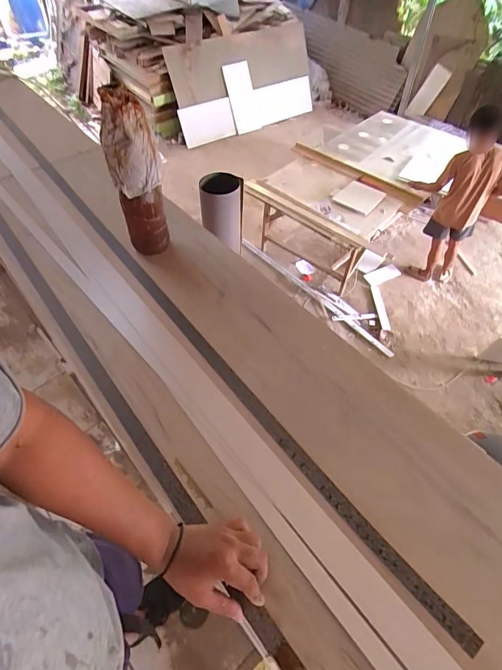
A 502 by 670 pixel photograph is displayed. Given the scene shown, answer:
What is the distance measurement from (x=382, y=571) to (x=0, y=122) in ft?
5.34

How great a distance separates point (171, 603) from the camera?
1063mm

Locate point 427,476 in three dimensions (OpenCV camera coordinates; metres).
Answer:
(0.251, 0.200, 0.533)

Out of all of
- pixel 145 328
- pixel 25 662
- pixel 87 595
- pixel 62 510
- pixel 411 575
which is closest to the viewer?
pixel 25 662

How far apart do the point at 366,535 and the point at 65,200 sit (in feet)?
3.29

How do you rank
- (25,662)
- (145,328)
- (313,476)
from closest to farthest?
(25,662) < (313,476) < (145,328)

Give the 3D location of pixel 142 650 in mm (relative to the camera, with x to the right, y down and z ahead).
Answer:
(-311, 903, 1079)

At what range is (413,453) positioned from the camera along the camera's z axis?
554 millimetres

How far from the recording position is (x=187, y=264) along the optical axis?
83.7cm

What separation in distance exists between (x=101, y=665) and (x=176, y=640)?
96.2cm

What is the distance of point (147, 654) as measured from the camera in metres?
1.07

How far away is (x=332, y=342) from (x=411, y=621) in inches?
15.64

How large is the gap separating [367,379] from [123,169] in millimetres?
576

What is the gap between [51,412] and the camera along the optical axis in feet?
1.23

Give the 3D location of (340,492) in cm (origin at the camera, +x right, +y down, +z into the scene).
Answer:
(12.7, 22.2, 53.3)

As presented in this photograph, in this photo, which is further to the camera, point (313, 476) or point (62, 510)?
point (313, 476)

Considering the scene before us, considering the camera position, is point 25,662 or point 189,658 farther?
point 189,658

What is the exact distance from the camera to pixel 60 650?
27.8 centimetres

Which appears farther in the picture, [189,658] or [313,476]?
[189,658]

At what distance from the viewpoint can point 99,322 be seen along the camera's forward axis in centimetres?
73.4

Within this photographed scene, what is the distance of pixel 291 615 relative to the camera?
44.6cm

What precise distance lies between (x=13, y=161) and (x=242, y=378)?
1.01 m

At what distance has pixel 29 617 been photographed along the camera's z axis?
0.26 m
